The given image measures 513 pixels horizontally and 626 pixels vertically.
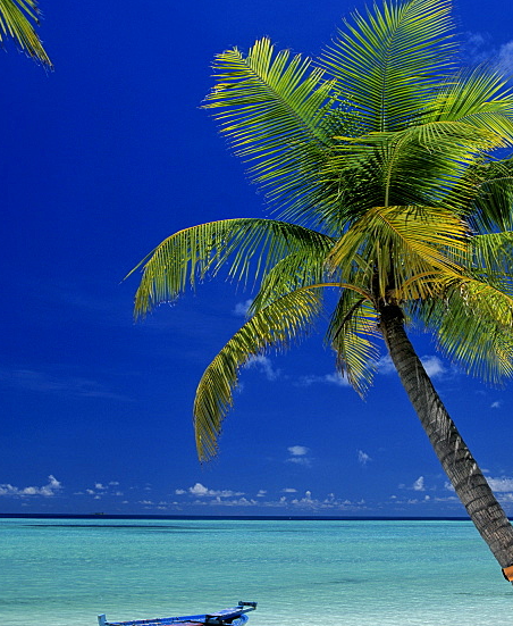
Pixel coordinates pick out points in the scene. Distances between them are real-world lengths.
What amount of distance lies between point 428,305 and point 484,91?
2.11m

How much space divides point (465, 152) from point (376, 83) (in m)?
1.08

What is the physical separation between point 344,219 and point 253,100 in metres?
1.36

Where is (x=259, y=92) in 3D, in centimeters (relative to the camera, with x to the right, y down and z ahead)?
(3, -197, 709)

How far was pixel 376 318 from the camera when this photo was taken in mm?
7191

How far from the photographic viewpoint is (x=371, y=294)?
6.86 meters

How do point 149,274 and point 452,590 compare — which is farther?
point 452,590

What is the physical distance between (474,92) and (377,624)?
13.8m

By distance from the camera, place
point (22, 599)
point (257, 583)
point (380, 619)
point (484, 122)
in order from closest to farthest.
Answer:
1. point (484, 122)
2. point (380, 619)
3. point (22, 599)
4. point (257, 583)

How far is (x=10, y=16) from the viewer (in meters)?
4.99

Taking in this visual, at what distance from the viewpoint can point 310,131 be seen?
23.5 feet

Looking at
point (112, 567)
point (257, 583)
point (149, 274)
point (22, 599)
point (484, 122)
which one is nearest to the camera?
point (484, 122)

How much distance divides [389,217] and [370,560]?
117ft

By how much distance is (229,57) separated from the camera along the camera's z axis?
7146 millimetres

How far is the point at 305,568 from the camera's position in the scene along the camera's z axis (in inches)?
1316

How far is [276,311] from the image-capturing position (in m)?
7.06

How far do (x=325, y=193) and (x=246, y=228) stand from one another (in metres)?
0.82

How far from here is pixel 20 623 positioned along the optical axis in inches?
701

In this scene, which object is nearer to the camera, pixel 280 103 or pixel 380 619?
pixel 280 103

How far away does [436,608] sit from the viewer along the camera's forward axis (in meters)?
19.6

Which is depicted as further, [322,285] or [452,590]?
[452,590]

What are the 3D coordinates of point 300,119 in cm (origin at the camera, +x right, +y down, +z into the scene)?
(40, -174, 712)

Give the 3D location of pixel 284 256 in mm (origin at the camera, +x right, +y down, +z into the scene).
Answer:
(275, -550, 7633)
